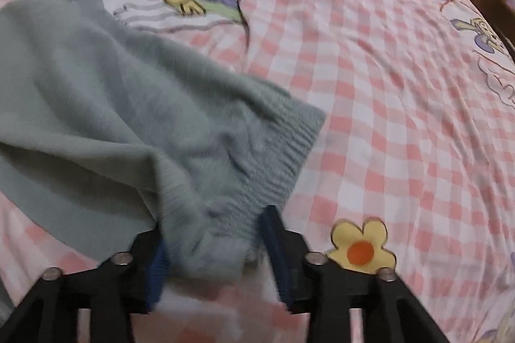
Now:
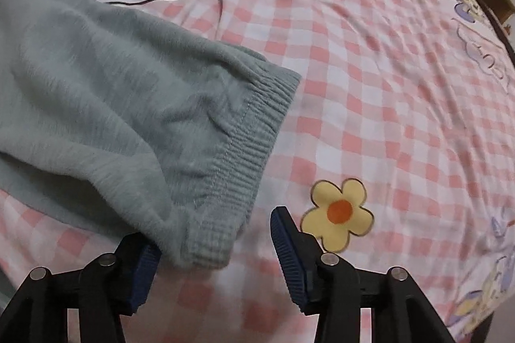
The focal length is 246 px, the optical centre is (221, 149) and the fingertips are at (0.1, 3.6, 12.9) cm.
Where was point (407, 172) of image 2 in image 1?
[430, 211]
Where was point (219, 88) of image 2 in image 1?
[241, 126]
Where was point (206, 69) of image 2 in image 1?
[230, 105]
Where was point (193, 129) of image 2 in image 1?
[213, 167]
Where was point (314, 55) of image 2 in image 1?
[339, 91]
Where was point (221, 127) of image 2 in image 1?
[241, 167]
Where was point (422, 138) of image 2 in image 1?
[445, 176]
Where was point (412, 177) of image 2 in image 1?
[434, 216]
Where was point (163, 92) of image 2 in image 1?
[185, 125]
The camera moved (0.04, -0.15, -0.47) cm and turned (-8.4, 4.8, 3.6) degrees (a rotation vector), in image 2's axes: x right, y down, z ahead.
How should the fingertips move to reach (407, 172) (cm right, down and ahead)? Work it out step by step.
In image 1: (430, 211)
Lens distortion: too large to triangulate
Estimated depth ~ 15.4 cm
Right of the camera ~ 14.9 cm
Down from the camera ~ 1.9 cm
From the fingertips = (right, down, depth) - fingertips = (14.9, 1.9, 15.4) - (0.1, 3.6, 12.9) = (14.8, -1.7, 2.5) cm
Between the fingers? no
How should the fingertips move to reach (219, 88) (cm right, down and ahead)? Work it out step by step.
In image 1: (241, 126)
Lens distortion: small
Without the rotation = (241, 126) rotated by (8.4, -4.8, -3.6) degrees = (218, 88)
Shift in x = 218 - 219 = -1 px, too small to triangulate
Estimated depth ~ 14.6 cm
Right of the camera = (x - centre x) * depth / focal length = (219 - 221) * 14.6 / 246 = -0.1 cm
Down from the camera = (y - centre y) * depth / focal length = (88 - 149) * 14.6 / 246 = -3.6 cm
From the fingertips = (right, down, depth) - fingertips = (-0.1, -3.6, 14.6) - (0.1, 3.6, 12.9) = (-0.2, -7.2, 1.7) cm
Between the fingers? no
